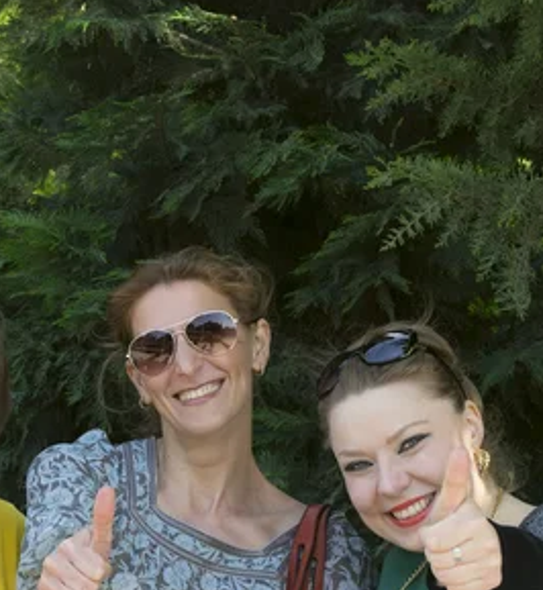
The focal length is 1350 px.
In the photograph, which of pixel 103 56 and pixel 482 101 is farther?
pixel 103 56

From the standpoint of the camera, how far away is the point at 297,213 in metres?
4.70

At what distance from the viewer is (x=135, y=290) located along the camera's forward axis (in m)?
2.84

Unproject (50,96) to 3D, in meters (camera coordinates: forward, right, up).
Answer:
(5.01, -0.82, 0.73)

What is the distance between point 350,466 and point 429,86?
134 cm

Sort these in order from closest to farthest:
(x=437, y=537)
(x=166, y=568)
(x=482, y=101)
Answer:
(x=437, y=537)
(x=166, y=568)
(x=482, y=101)

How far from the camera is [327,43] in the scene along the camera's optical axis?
4.63 meters

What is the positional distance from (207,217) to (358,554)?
1982 millimetres

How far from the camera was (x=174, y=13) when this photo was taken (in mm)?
4443

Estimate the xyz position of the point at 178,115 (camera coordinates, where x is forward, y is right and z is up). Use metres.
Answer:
(4.44, -0.30, 0.59)

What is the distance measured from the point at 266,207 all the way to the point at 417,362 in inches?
84.0

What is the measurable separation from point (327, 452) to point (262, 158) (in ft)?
3.10

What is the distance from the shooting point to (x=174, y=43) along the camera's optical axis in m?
4.46

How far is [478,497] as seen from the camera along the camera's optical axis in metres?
2.29

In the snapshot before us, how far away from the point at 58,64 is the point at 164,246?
2.62ft

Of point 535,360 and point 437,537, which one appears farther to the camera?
point 535,360

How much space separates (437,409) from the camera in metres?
2.53

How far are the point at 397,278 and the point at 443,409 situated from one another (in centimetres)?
167

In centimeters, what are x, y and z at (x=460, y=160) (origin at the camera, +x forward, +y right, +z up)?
(419, 57, 41)

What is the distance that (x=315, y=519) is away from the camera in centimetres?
265

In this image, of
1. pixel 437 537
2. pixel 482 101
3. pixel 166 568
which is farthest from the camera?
pixel 482 101

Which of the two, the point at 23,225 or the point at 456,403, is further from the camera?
the point at 23,225

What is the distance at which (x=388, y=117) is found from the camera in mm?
4521
